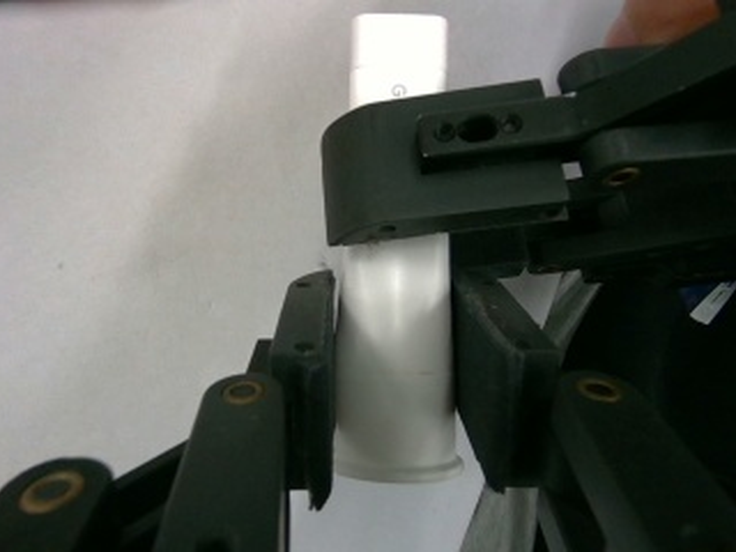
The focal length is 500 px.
Out of the spot at (323, 47) and the white tube at pixel (396, 346), the one further from the camera is the spot at (323, 47).
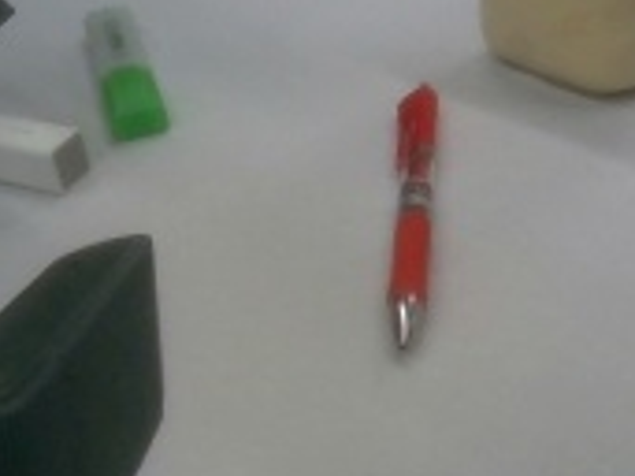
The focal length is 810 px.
Out of the red pen at pixel (414, 217) and the highlighter at pixel (124, 76), the one further from the camera is the highlighter.
